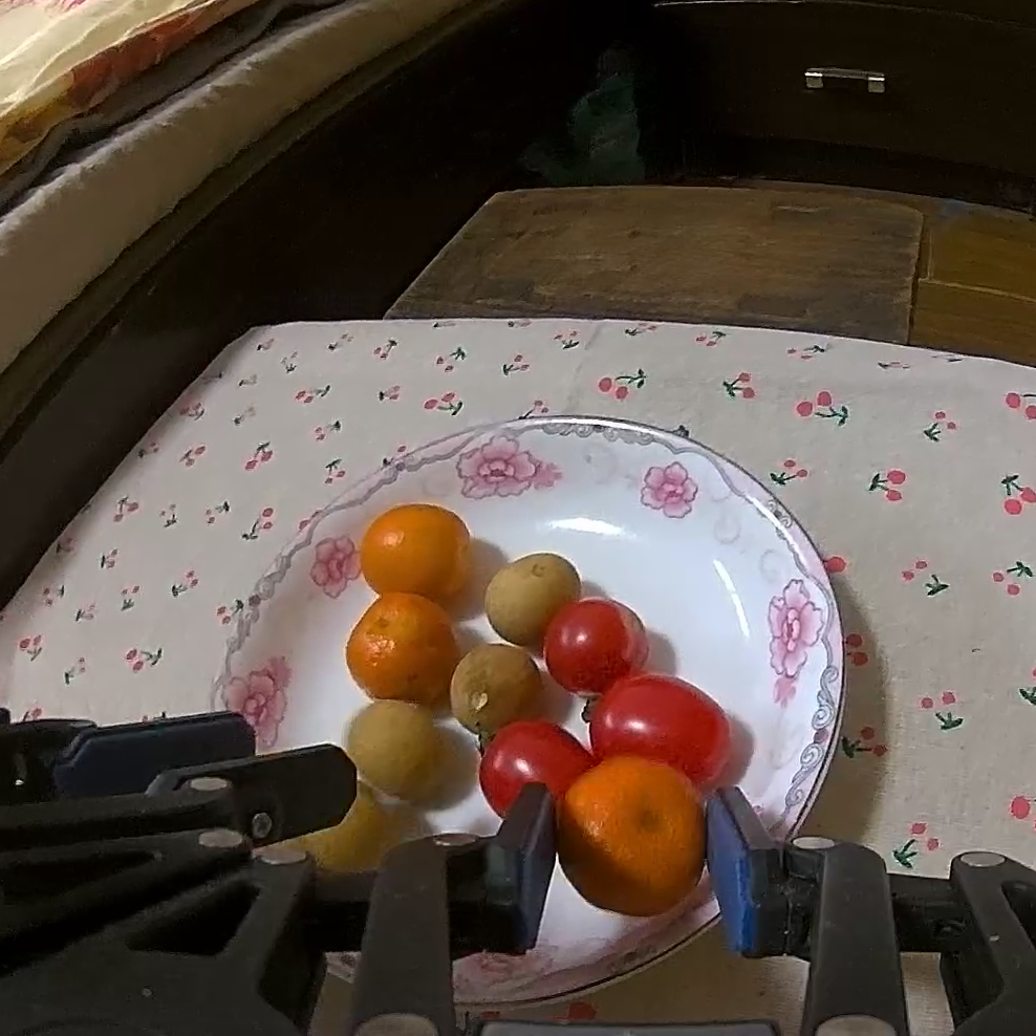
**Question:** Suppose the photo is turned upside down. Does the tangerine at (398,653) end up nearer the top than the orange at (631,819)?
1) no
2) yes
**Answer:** 1

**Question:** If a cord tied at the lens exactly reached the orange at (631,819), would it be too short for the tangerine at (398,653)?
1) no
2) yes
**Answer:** 2

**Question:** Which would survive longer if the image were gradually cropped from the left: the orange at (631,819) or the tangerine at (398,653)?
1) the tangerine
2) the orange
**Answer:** 2

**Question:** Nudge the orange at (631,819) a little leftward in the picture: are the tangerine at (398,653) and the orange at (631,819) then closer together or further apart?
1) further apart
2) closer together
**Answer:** 2

